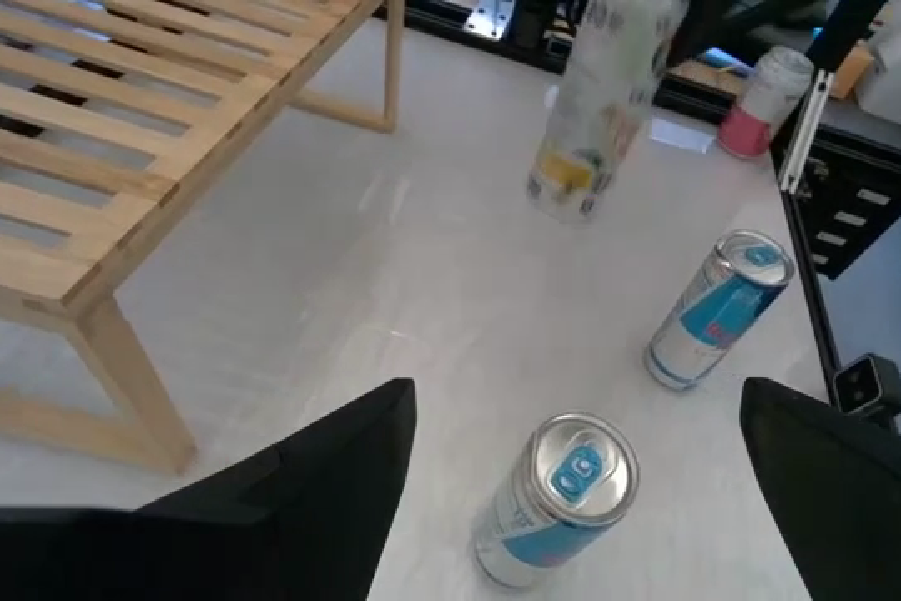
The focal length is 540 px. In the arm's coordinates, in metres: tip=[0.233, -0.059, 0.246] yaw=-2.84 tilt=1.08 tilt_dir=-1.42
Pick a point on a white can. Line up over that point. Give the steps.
White can: pixel (601, 104)
Going straight down, the gripper lands: below the picture
Gap right in the picture ≈ 0.077 m
Gap up in the picture ≈ 0.330 m
Picture right, in the arm's axes = (cos(yaw), sin(yaw)) = (cos(-2.84), sin(-2.84)) = (-0.955, -0.297)
Picture up, in the arm's axes = (-sin(yaw), cos(yaw)) = (0.297, -0.955)
Move = gap right * picture right + gap up * picture up = 0.077 * (-0.955, -0.297) + 0.330 * (0.297, -0.955) = (0.024, -0.338) m
New position = tip + move = (0.233, -0.059) + (0.024, -0.338) = (0.257, -0.397) m
Length of the move = sqrt(0.024^2 + (-0.338)^2) = 0.339 m
Lined up already (within 0.02 m)? 0.339 >= 0.02, so no
